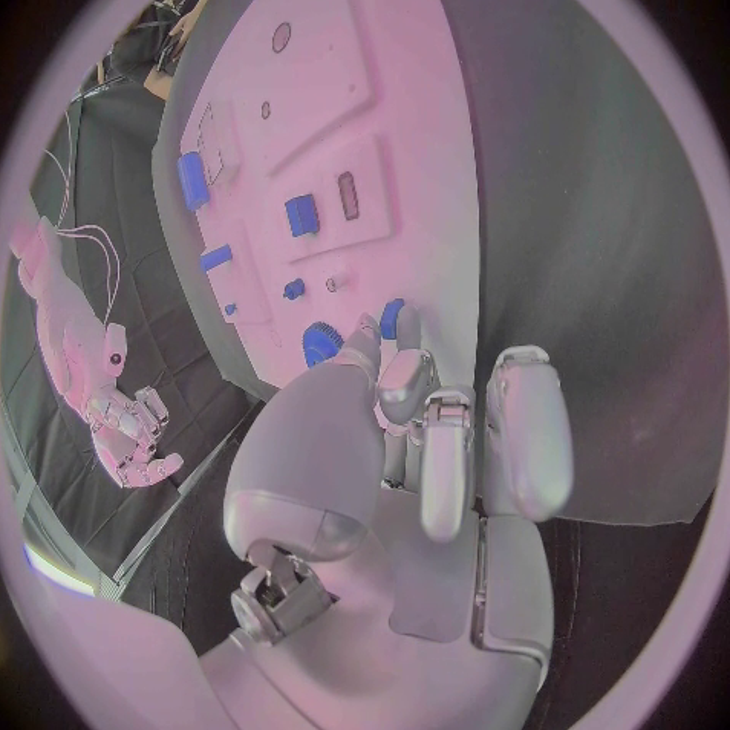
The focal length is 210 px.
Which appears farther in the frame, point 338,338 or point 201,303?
point 201,303

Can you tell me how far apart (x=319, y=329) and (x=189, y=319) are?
104.7 centimetres

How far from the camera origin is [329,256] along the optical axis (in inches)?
6.14

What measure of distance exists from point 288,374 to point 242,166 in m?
0.229

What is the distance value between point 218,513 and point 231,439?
14.88 inches

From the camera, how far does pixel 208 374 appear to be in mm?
960

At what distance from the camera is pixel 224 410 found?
42.39 inches

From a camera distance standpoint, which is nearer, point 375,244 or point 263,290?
point 375,244

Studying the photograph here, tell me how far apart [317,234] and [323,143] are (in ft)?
0.180

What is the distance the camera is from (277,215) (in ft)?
0.511

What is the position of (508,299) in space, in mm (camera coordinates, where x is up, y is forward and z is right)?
(33, 106, 88)

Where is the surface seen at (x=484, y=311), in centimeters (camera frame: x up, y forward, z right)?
(2.8, 11.8, 7.7)

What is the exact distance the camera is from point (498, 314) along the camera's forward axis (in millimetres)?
114

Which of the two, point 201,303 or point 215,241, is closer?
point 215,241

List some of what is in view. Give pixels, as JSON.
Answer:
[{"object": "task board", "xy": [401, 92]}]

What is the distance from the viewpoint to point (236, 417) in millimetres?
1164

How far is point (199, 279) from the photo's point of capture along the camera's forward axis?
1.162 feet

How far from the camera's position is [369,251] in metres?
0.136
